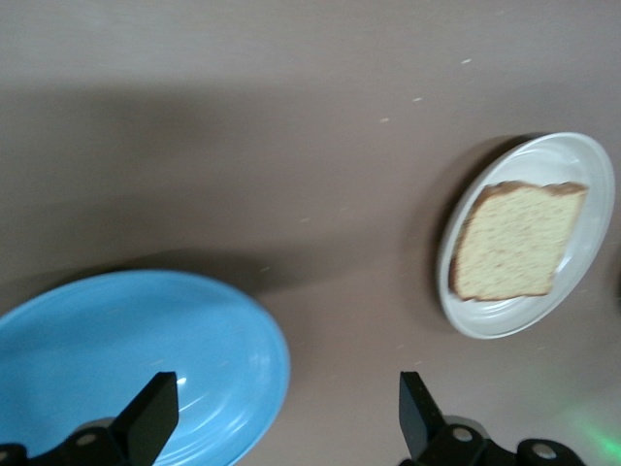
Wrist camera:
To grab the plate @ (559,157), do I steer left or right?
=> right
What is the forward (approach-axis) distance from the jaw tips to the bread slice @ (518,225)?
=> roughly 16.9 cm
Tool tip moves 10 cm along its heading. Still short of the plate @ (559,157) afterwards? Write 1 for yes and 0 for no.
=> 1
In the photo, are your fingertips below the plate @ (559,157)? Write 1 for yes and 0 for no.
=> 1
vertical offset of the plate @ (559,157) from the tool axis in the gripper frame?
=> up: 11.7 cm
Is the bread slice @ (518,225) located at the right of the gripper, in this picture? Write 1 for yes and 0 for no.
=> 1
